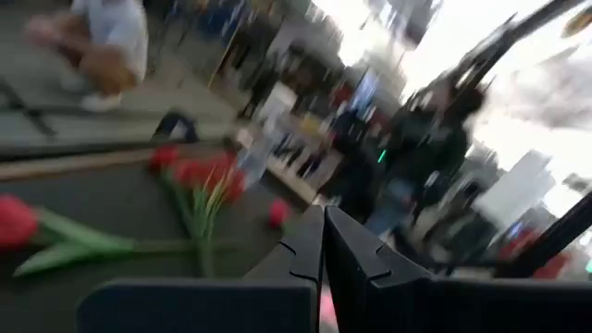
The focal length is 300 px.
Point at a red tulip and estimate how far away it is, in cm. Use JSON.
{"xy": [165, 156], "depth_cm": 51.7}
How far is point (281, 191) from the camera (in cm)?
77.8
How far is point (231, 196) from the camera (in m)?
0.582
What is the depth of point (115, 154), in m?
0.465
